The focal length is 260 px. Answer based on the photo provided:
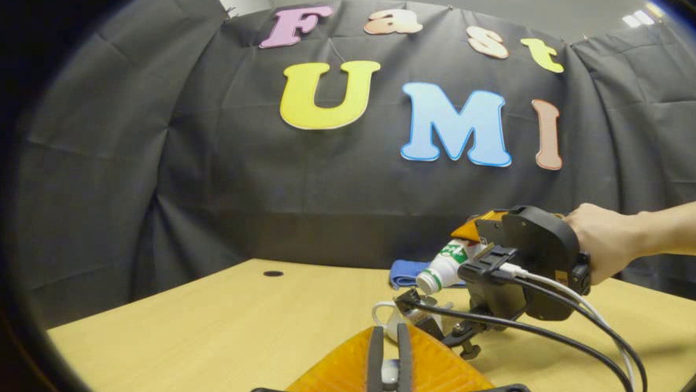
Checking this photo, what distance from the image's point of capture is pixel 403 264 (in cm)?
69.2

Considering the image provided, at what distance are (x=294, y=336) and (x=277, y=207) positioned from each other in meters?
0.52

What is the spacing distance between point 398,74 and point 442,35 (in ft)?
1.15

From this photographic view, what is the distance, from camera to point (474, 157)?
728 millimetres

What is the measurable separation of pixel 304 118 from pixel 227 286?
0.62 metres

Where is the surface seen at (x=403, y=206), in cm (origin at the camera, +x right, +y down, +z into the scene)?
(16.8, 3.5, 74.3)

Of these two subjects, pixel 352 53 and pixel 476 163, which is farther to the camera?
pixel 352 53

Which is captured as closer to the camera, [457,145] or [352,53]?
[457,145]

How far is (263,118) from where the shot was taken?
0.81 metres

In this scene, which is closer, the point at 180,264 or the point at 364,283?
the point at 364,283

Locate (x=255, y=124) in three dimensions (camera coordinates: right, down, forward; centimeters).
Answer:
(-32.8, -28.4, 80.7)

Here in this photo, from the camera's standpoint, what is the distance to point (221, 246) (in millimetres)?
812

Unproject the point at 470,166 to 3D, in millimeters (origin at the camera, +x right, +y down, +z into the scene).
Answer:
(386, -115, 729)

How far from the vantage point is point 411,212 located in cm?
73.9

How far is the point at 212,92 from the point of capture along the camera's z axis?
0.83 m

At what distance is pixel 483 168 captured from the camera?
72.4 centimetres

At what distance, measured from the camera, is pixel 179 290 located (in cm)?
45.2

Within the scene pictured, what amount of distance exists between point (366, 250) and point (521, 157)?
64.7cm

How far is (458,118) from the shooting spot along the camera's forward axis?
0.75 metres

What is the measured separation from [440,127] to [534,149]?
0.37 m

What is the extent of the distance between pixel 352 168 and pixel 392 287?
1.361 ft
